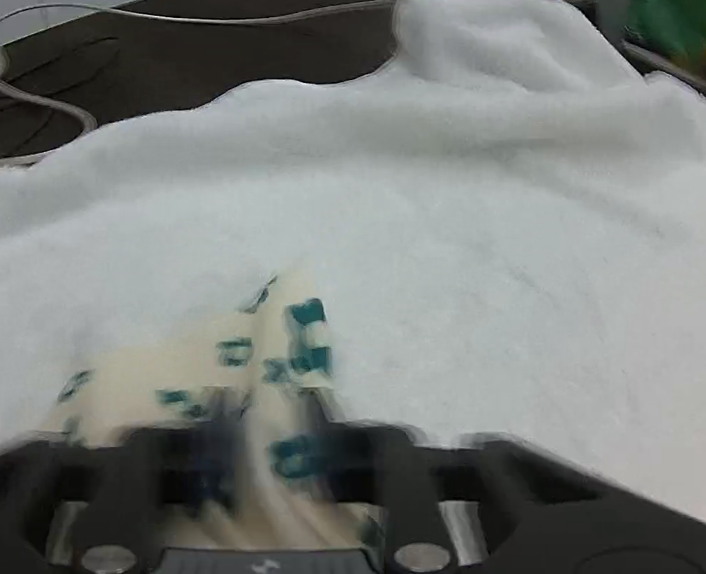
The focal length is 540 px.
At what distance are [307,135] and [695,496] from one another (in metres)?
0.238

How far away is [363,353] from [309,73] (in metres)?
0.247

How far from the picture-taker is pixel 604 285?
0.221 metres

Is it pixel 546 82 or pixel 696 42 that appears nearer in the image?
pixel 546 82

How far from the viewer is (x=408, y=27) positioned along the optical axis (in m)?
0.310

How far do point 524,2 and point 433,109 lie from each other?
14.4 cm

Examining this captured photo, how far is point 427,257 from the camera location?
0.225 m

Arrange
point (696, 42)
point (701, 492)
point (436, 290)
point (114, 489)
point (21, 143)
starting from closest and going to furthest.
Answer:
point (114, 489)
point (701, 492)
point (436, 290)
point (21, 143)
point (696, 42)

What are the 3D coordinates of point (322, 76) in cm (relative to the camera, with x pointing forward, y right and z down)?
(35.6, -1.8, -14.7)

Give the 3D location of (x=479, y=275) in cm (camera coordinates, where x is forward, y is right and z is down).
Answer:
(22.0, 5.3, -0.4)

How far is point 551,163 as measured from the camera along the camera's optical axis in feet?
0.914

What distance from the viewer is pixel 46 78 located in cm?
35.9

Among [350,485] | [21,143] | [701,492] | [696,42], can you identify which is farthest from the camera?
[696,42]

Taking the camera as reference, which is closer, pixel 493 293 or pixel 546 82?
pixel 493 293

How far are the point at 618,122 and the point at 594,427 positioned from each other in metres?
0.199

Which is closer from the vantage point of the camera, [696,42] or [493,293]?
[493,293]

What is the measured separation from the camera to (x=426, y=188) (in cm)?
26.0

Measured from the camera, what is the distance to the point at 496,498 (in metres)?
0.072

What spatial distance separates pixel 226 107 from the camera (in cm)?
26.5

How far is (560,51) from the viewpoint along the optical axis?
0.327 meters

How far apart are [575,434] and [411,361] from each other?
0.065m

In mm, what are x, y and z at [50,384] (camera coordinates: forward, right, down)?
(166, -106, 35)
